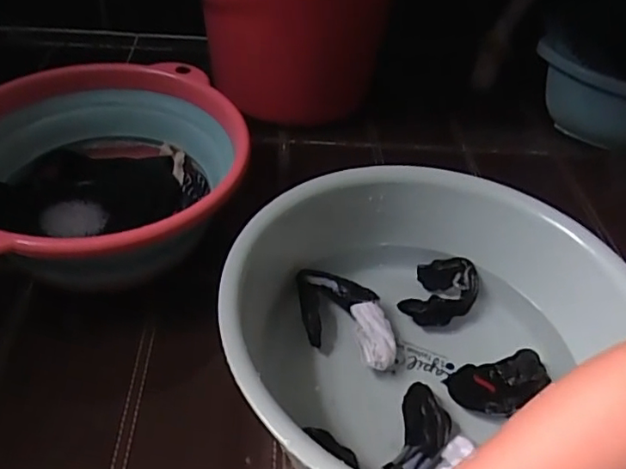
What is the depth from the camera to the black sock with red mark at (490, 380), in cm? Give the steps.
Opposite edges: (455, 403), (541, 359)
Real size across the line of sight ≈ 9.5 cm
Size in the image = √((541 - 455)² + (403 - 359)²) = 97 px
Focal length ≈ 550 px
Depth = focal length × real size / size in the image = 550 × 9.5 / 97 = 53.9 cm
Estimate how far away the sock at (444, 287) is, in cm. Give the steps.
Opposite edges: (398, 303), (474, 302)
Real size across the line of sight ≈ 8.8 cm
Size in the image = √((474 - 398)² + (303 - 302)²) = 76 px
Depth = focal length × real size / size in the image = 550 × 8.8 / 76 = 63.7 cm
